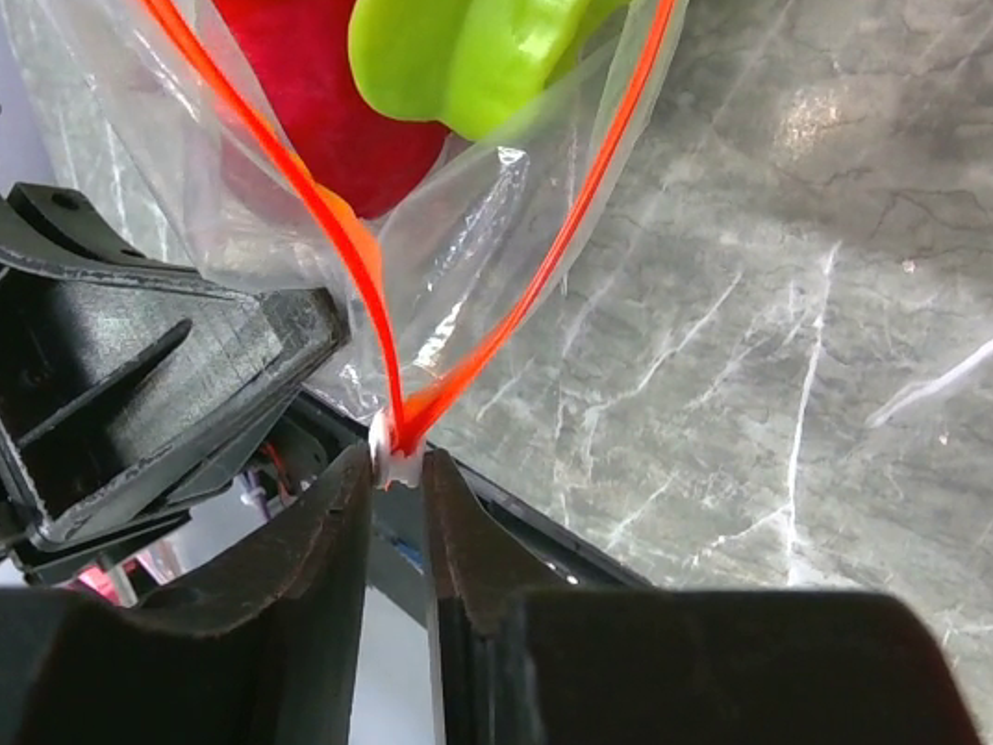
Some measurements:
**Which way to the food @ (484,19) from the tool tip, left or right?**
Right.

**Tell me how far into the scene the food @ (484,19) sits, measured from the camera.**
5.8 inches.

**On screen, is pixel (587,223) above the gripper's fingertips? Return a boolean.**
True.

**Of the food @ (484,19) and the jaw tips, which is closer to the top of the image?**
The food @ (484,19).

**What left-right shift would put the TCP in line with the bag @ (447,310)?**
0.4 inches right.

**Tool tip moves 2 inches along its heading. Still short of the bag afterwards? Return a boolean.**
False

